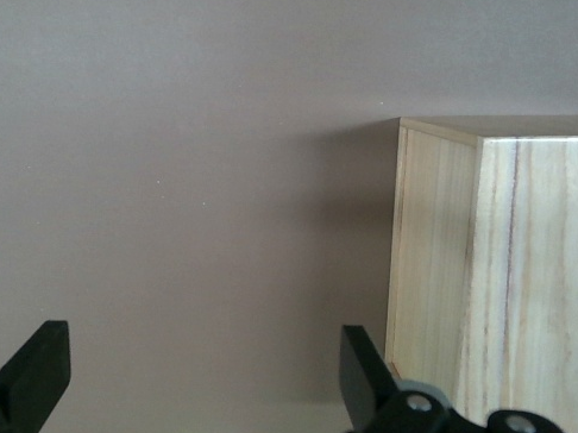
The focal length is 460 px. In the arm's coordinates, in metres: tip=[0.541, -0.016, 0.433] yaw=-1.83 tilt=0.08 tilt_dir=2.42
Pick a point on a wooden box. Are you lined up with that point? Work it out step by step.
Wooden box: at (501, 280)
Spot straight below the gripper: (238, 171)
Offset right in the picture: about 0.229 m
Offset up in the picture: about -0.065 m
Picture right, in the arm's axes = (cos(yaw), sin(yaw)) = (cos(-1.83), sin(-1.83)) = (-0.256, -0.967)
Picture up, in the arm's axes = (-sin(yaw), cos(yaw)) = (0.967, -0.256)
Move = offset right * picture right + offset up * picture up = 0.229 * (-0.256, -0.967) + (-0.065) * (0.967, -0.256) = (-0.121, -0.205) m
Target = tip + move = (0.541, -0.016) + (-0.121, -0.205) = (0.420, -0.221) m
Length of the move = sqrt((-0.121)^2 + (-0.205)^2) = 0.238 m
Lined up (within 0.02 m)? 0.238 >= 0.02, so no
